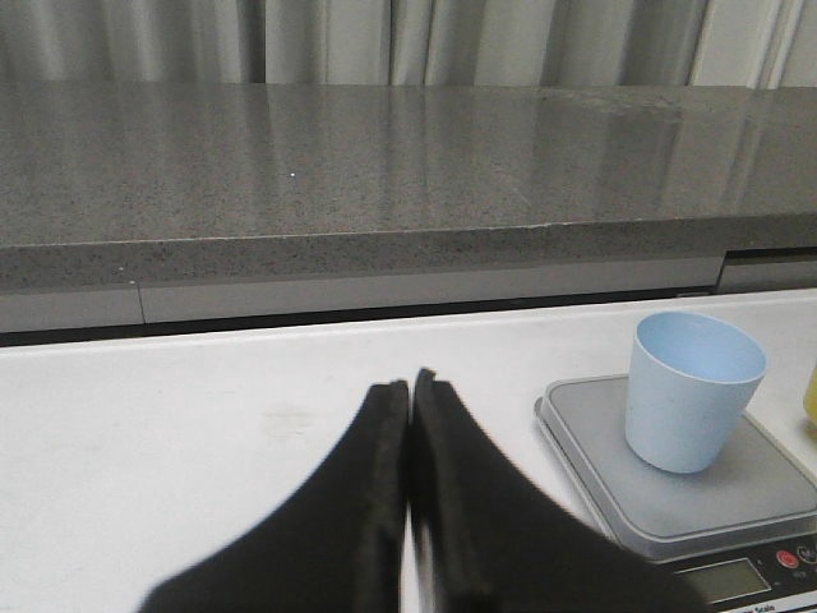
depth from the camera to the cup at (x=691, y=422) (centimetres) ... 37.1
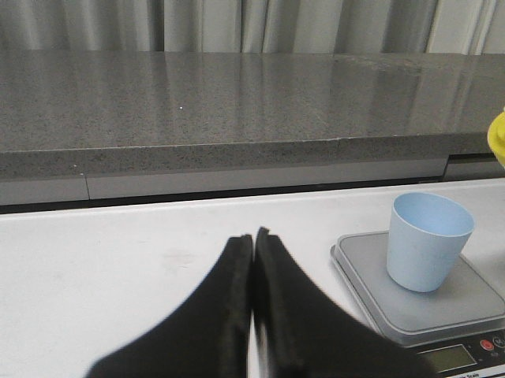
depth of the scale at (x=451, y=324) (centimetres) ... 36.6
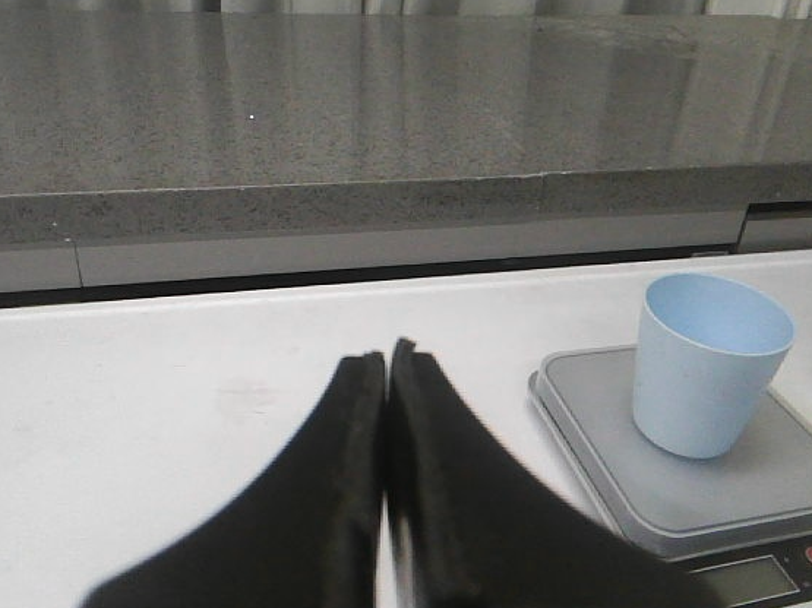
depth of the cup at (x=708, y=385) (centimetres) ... 36.7
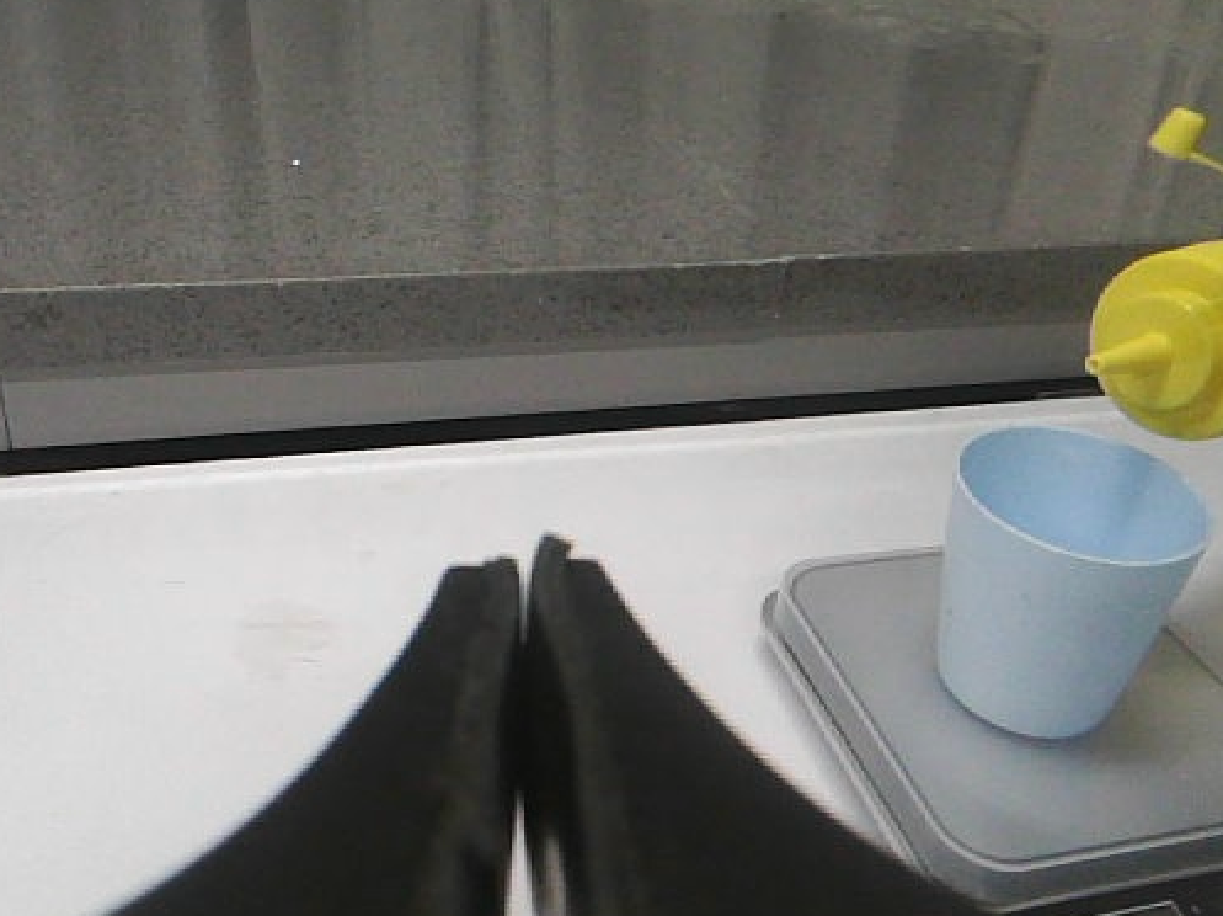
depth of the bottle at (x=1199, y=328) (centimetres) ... 36.4
